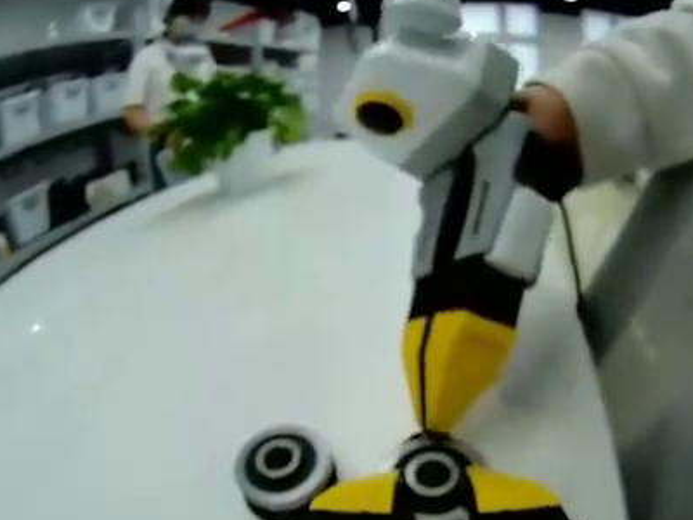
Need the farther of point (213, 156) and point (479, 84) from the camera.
point (213, 156)

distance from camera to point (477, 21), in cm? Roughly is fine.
410 centimeters

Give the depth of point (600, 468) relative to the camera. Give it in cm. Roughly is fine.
11 centimeters

